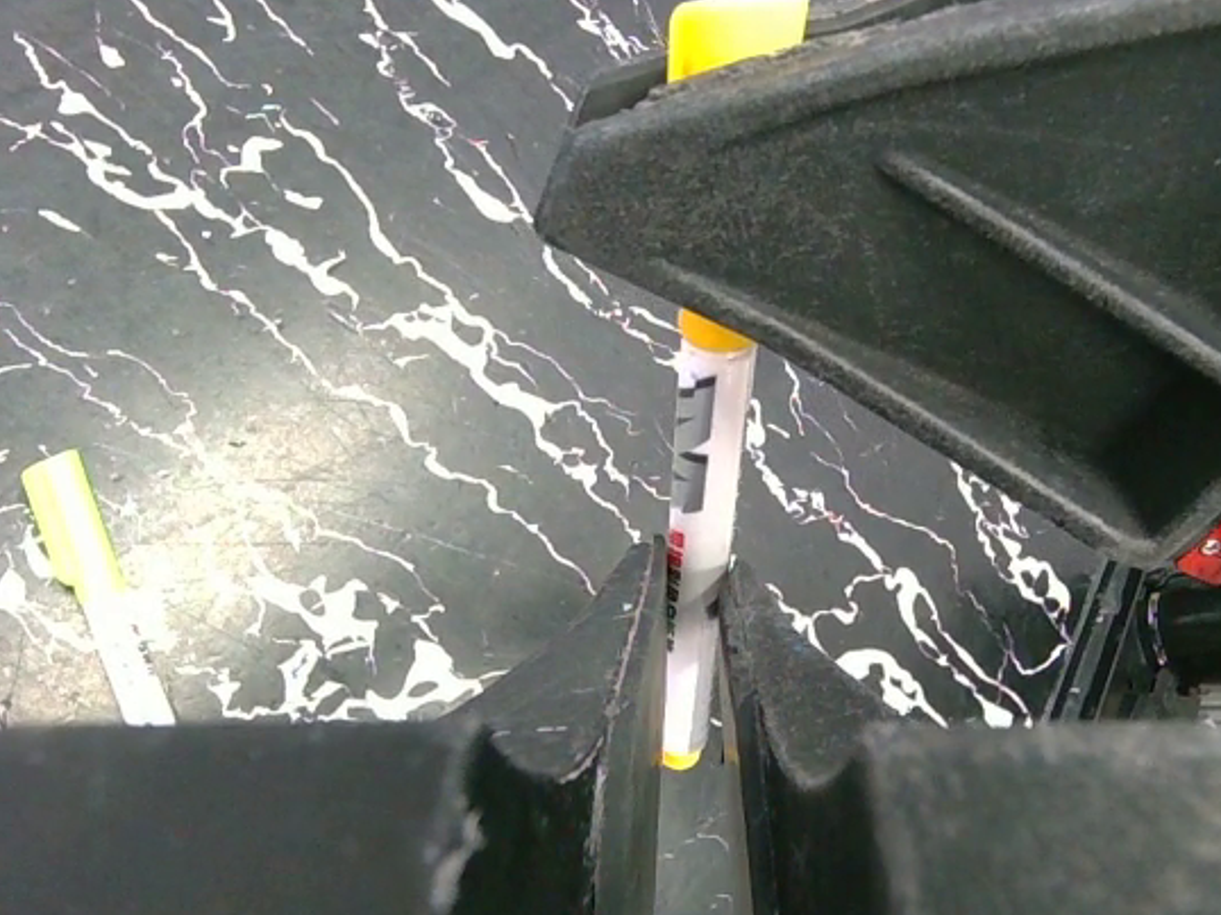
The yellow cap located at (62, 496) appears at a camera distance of 0.234 metres.
